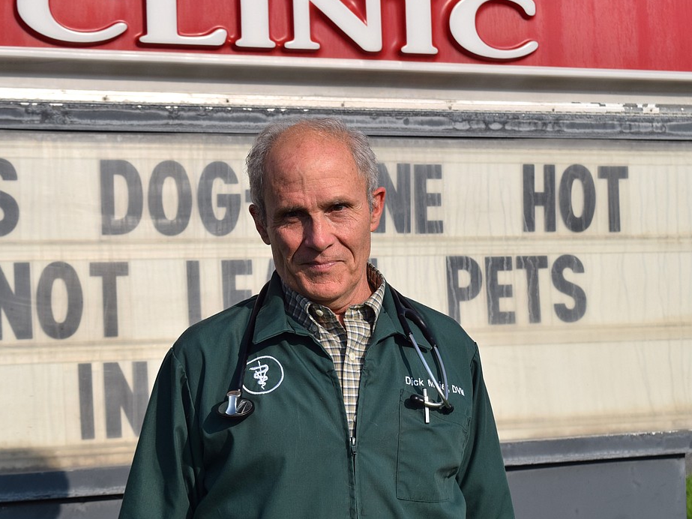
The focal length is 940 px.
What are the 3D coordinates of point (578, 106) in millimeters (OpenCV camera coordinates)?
(938, -618, 3782)

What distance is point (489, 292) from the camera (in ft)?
12.0

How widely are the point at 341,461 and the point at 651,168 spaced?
237cm

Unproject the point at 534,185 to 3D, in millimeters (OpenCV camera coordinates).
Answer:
(747, -293, 3716)

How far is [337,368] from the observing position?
2087mm

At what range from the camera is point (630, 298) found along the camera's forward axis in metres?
3.78

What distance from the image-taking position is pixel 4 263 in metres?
3.23

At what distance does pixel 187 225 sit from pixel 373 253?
698mm

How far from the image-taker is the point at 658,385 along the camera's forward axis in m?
3.78

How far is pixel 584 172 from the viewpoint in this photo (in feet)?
12.4

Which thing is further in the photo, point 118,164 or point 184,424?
point 118,164

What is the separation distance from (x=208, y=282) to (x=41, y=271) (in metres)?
0.57

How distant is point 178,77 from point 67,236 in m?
0.70

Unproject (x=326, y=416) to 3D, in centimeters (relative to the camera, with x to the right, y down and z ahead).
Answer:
(-4, 34, 201)

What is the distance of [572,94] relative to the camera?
3787 millimetres

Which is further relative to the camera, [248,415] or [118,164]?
[118,164]

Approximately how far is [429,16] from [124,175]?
1.30 m

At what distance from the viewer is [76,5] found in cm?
331

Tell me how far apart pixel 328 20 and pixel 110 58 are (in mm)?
810

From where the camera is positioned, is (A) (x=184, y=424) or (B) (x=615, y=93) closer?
(A) (x=184, y=424)

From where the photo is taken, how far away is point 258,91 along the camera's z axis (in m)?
3.48
